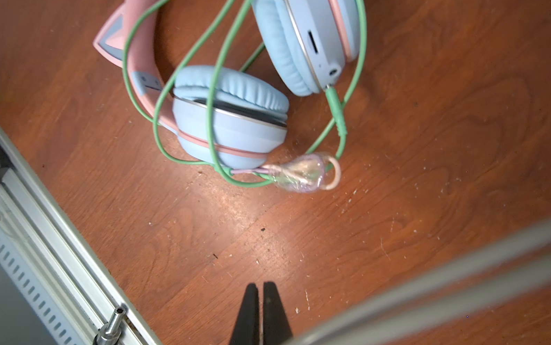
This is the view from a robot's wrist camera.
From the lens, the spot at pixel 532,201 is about 18.7 cm away.
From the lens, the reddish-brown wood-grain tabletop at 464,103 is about 18.4 cm away.
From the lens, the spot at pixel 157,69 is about 22.0 cm away.
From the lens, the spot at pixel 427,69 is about 18.4 cm away.
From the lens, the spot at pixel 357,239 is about 21.3 cm away.
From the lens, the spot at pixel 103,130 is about 24.3 cm away.
